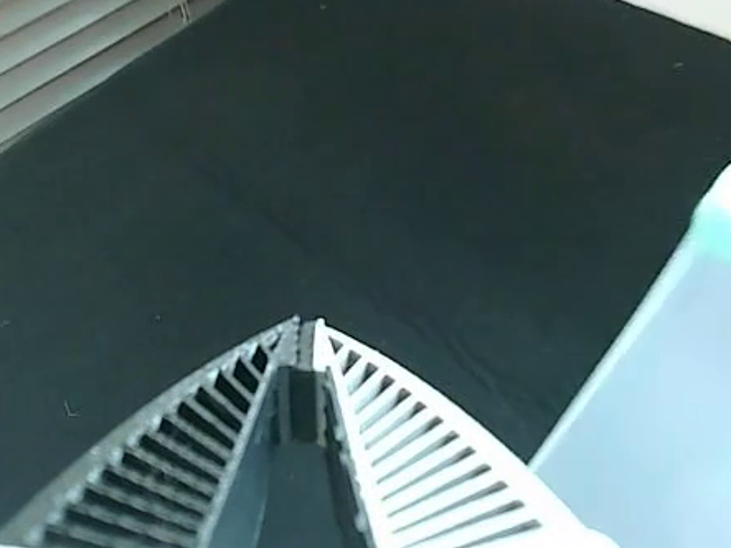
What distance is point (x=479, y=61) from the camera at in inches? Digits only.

19.2

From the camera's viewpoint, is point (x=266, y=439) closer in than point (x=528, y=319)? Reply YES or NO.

YES

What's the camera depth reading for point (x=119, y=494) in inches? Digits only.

3.6

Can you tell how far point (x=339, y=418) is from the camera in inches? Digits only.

4.5

